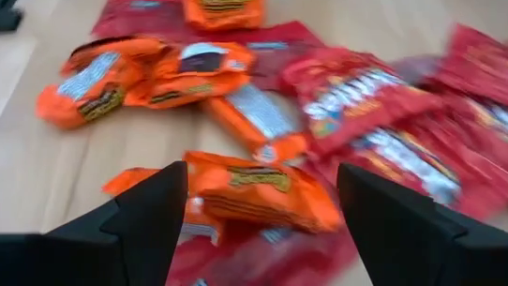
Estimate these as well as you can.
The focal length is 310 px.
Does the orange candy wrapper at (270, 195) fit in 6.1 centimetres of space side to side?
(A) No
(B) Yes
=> B
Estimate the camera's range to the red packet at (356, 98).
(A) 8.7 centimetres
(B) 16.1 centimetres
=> B
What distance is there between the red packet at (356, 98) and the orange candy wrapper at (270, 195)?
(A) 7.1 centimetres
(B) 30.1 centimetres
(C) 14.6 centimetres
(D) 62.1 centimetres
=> A
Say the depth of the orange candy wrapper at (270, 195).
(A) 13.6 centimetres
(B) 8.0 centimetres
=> A
